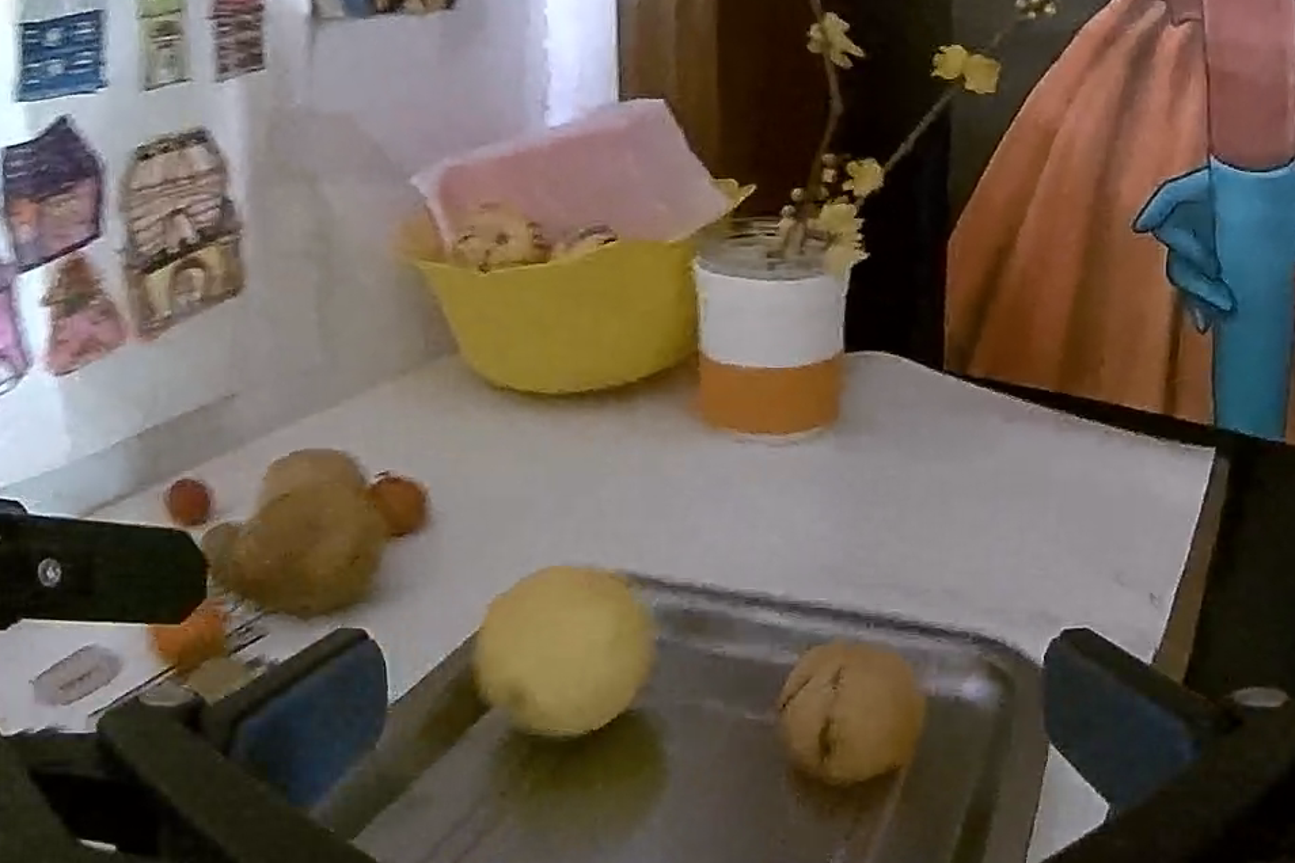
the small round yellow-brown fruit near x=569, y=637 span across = 0.058 m
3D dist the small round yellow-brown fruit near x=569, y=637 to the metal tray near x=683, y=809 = 0.065 m
